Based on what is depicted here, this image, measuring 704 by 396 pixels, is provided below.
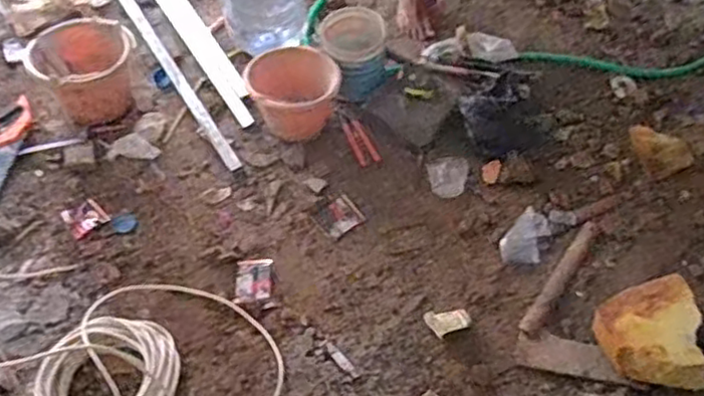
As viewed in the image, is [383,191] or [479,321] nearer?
[479,321]

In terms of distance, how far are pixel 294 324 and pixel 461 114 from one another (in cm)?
69.3

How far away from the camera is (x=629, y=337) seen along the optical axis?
1497 millimetres

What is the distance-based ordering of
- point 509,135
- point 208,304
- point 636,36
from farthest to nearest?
1. point 636,36
2. point 509,135
3. point 208,304

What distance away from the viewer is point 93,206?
5.845 feet

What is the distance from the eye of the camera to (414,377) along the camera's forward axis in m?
1.52

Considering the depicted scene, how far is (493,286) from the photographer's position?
1.64m

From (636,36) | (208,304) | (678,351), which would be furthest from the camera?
(636,36)

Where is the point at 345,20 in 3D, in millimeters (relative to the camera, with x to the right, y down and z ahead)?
(-18, -475, 1888)

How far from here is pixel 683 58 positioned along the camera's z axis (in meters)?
2.06

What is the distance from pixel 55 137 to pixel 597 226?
1.45 metres

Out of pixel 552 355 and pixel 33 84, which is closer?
pixel 552 355

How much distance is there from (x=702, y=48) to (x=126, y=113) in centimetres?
166.2

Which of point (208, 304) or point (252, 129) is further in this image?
point (252, 129)

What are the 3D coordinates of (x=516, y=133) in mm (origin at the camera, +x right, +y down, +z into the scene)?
(430, -168, 1833)

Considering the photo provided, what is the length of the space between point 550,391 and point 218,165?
3.275ft

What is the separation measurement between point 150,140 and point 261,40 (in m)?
0.43

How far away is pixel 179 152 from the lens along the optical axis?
6.134 ft

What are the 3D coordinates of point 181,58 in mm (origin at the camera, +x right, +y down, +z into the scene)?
(-492, -397, 2004)

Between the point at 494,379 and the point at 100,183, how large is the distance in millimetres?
1108

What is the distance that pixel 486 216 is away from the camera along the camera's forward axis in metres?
1.75

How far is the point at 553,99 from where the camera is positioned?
6.190 ft

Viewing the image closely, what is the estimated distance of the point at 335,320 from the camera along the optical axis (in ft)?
5.26
